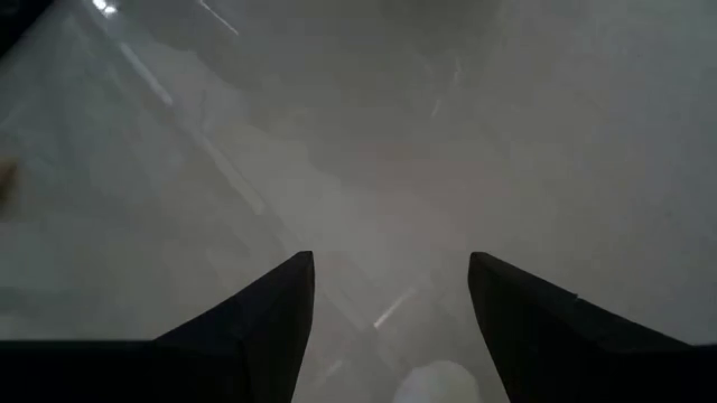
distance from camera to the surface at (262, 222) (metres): 0.263
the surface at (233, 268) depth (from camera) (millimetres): 260
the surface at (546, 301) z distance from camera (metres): 0.073
